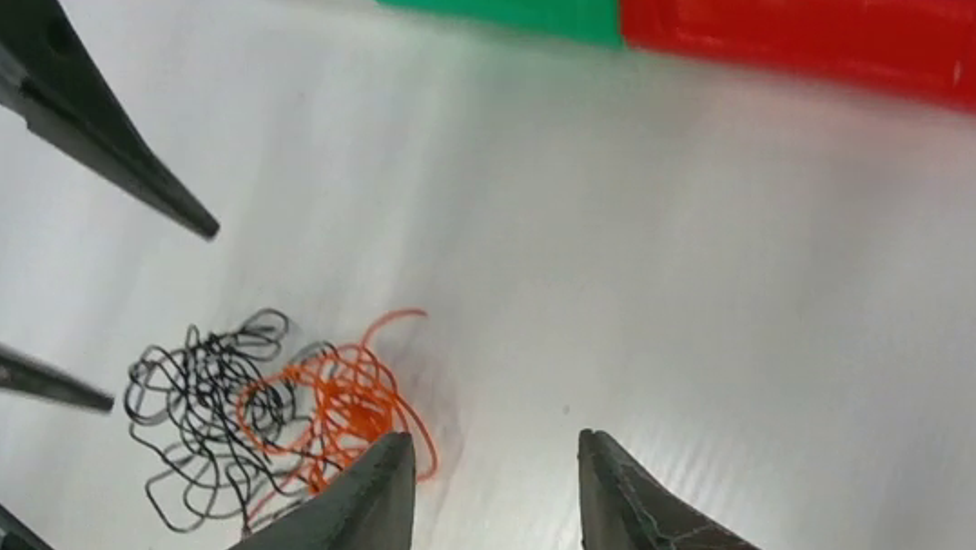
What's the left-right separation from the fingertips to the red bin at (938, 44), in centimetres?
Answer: 11.7 right
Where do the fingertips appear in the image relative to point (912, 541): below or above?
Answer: above
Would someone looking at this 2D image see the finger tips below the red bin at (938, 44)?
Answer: yes
